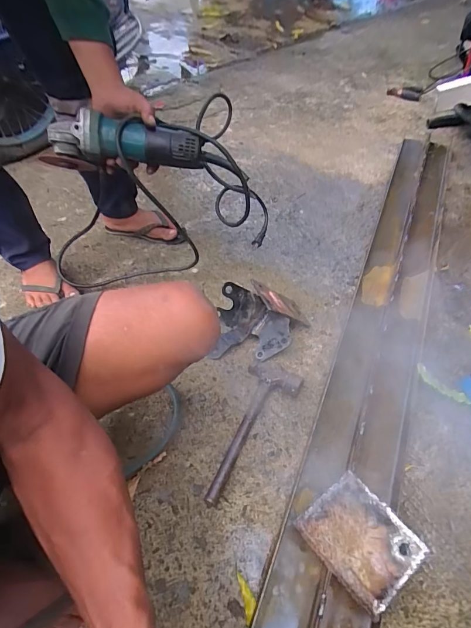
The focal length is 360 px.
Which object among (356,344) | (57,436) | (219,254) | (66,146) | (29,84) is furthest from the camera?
(29,84)

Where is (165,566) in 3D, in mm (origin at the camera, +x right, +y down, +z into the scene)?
(-99, 357, 475)

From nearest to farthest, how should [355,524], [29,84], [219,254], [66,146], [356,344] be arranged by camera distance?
1. [355,524]
2. [66,146]
3. [356,344]
4. [219,254]
5. [29,84]

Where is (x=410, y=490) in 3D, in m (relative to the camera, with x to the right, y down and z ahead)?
(0.279, 0.282, 0.541)

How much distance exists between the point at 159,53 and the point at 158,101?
1.351ft

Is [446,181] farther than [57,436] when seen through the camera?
Yes

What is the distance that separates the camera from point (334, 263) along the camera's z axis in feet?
2.88

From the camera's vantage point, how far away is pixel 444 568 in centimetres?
47.6

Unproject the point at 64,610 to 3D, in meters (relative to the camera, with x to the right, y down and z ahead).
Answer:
(-0.213, 0.371, 0.418)

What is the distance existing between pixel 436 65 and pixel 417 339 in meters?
1.18

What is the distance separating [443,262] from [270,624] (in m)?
0.79

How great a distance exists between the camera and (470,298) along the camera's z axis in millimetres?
782

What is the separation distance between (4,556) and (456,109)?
1.58m

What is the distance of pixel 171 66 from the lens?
2.00m

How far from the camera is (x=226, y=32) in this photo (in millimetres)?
1788

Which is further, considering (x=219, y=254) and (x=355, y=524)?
(x=219, y=254)

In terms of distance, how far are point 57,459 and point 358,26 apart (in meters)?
2.16

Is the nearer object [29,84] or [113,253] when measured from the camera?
[113,253]

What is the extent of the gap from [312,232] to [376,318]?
337mm

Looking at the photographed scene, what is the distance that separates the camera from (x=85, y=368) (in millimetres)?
397

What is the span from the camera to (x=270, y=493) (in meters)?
0.54

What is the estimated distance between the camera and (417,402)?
62.4cm

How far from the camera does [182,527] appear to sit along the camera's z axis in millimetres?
510
